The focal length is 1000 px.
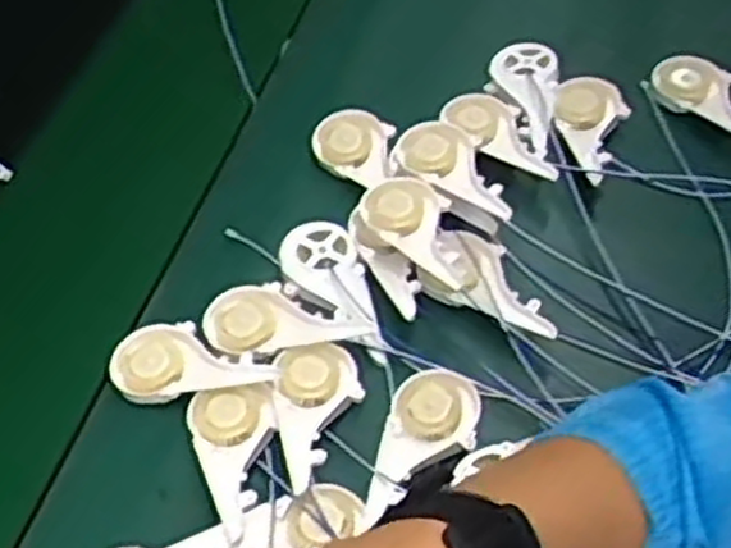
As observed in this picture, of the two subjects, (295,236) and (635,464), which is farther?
(295,236)

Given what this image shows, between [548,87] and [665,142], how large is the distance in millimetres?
84

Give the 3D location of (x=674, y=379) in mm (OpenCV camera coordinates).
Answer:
(162, 56, 521)

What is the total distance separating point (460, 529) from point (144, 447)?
0.228 meters

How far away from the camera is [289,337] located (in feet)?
1.747

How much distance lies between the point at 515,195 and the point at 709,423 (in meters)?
0.240

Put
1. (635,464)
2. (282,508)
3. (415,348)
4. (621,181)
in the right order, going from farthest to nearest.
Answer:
(621,181) > (415,348) > (282,508) > (635,464)

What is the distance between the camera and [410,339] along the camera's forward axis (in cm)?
52.7

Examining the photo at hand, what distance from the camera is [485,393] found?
1.702 feet

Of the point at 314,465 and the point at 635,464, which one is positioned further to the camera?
the point at 314,465

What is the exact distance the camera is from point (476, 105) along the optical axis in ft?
2.070

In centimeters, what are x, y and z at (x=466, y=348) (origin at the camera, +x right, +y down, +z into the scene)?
(5.3, 4.0, 52.5)

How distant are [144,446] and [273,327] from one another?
91 millimetres

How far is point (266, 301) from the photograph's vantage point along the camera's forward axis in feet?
1.794

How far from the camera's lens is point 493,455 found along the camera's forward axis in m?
0.484

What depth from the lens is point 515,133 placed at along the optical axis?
612 mm

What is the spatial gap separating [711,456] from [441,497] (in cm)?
10.6

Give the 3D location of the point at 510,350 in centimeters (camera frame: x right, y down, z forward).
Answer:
(7.6, 4.0, 52.3)

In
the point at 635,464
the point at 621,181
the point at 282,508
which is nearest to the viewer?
the point at 635,464

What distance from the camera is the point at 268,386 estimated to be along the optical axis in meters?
0.511

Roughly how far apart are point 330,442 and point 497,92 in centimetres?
26.7

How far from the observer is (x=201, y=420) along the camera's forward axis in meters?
0.505

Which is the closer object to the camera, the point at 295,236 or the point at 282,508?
the point at 282,508
